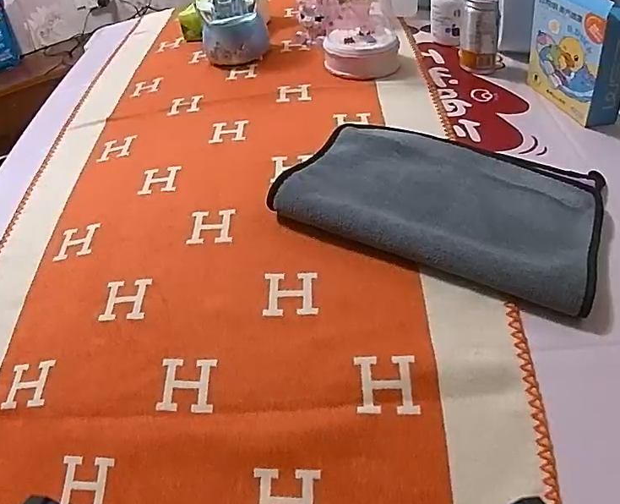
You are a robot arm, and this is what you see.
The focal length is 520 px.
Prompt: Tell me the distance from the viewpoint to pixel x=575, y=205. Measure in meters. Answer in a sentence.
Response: The camera sees pixel x=575, y=205 at a depth of 0.46 m.

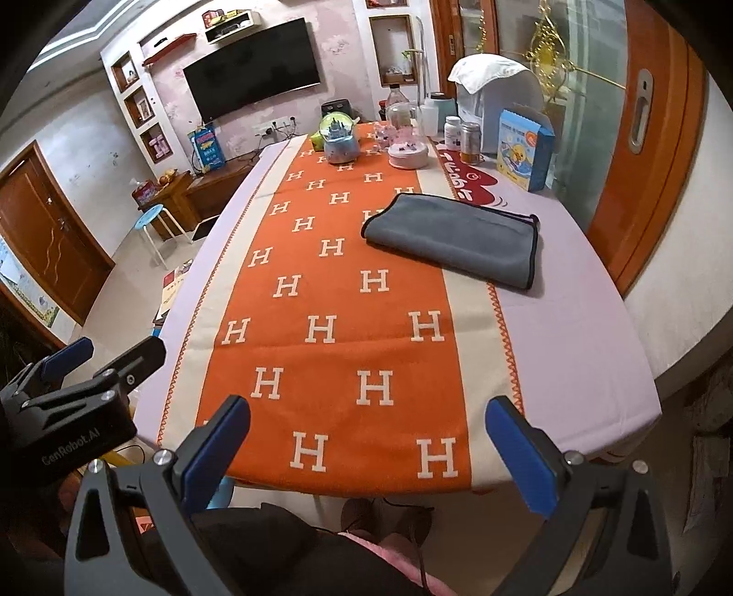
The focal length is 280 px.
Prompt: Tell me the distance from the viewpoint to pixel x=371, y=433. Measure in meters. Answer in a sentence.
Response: The camera sees pixel x=371, y=433 at a depth of 0.31 m.

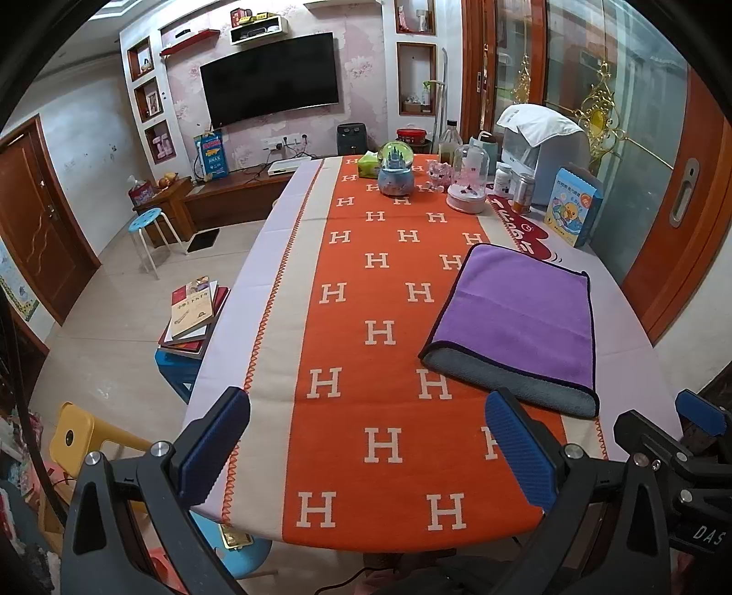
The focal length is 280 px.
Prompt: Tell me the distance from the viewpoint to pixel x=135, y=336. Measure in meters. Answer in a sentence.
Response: The camera sees pixel x=135, y=336 at a depth of 1.44 m.

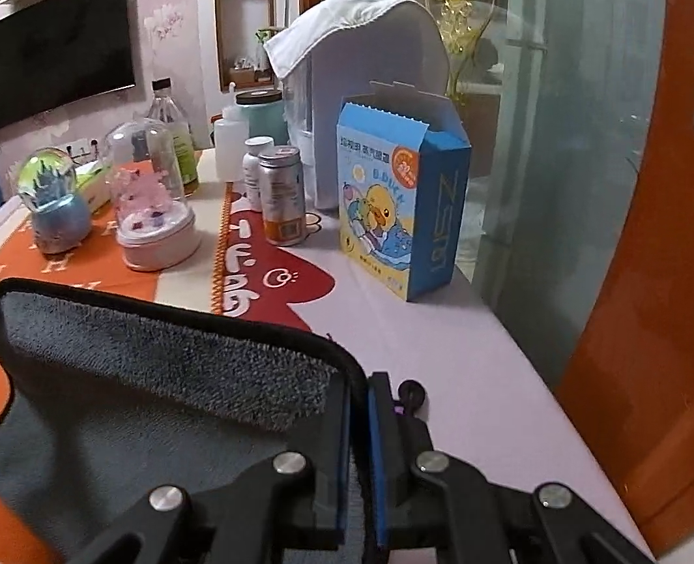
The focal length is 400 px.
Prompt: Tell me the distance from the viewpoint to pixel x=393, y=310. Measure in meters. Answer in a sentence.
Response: The camera sees pixel x=393, y=310 at a depth of 0.39 m.

